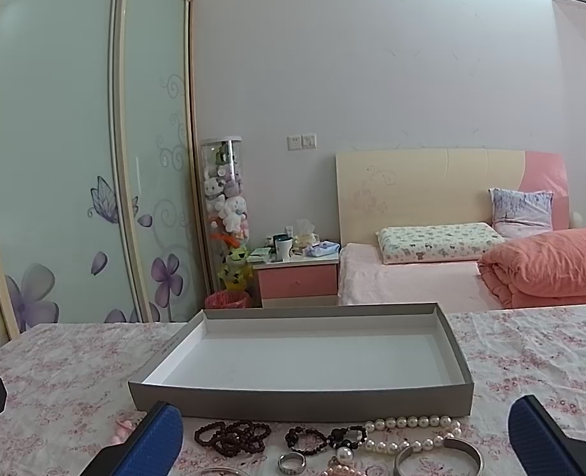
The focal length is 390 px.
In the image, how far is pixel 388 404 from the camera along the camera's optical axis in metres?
0.295

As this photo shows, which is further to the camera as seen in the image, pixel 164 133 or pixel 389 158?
pixel 389 158

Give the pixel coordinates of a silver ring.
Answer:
(292, 463)

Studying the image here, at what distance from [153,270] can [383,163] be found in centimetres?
139.5

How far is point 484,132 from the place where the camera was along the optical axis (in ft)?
7.114

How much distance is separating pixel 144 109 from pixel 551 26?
2.566m

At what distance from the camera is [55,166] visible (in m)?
1.202

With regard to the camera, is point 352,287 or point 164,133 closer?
point 352,287

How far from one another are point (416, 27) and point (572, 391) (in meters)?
2.402

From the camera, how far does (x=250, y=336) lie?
514 mm

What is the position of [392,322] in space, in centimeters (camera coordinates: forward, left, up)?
(48.7, -12.7, -10.8)

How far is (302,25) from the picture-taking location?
222.3 cm

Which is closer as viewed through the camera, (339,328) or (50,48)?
(339,328)

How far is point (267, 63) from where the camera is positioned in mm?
2294

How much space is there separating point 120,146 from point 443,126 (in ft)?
5.867

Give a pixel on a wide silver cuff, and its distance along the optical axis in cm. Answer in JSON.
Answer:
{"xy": [438, 471], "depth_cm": 23.1}

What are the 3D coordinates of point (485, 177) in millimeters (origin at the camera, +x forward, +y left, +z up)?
(2144, -1132, 393)

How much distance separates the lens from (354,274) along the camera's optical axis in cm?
177.7

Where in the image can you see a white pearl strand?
[414,433]

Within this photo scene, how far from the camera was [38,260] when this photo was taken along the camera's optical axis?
43.30 inches
